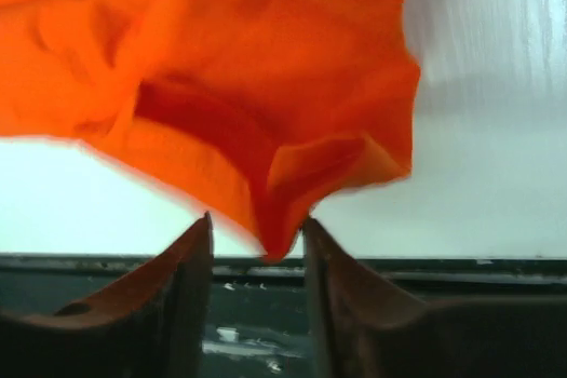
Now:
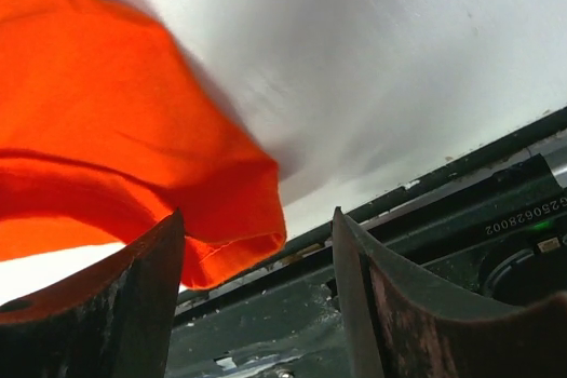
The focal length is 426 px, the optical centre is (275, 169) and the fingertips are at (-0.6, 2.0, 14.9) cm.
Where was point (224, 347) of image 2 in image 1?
[240, 319]
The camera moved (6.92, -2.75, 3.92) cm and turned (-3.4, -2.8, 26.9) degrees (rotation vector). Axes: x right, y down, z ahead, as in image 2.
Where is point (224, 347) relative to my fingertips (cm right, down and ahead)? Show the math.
Same point in image 1: (240, 319)
Lens distortion: small
Corrected for the turn = (240, 319) rotated by (3.4, 2.8, -26.9) degrees = (325, 287)
Shift in x = 325 - 224 = 101 px
Pixels from centre = 325 - 275 = 50 px
Depth = (focal length * move right - pixels from centre * move ahead) / shift = (426 * 6.92 - 50 * 3.92) / 101 = (2947.92 - 196) / 101 = 2751.92 / 101 = 27.2 cm
Right of the camera = (x - centre x) * depth / focal length = (224 - 275) * 27.2 / 426 = -3.3 cm
Down from the camera = (y - centre y) * depth / focal length = (347 - 169) * 27.2 / 426 = 11.4 cm
From the fingertips = (right, down, depth) - fingertips = (-3.3, 11.4, 27.2) - (-0.6, 2.0, 14.9) = (-2.7, 9.4, 12.3) cm
Between the fingers? no
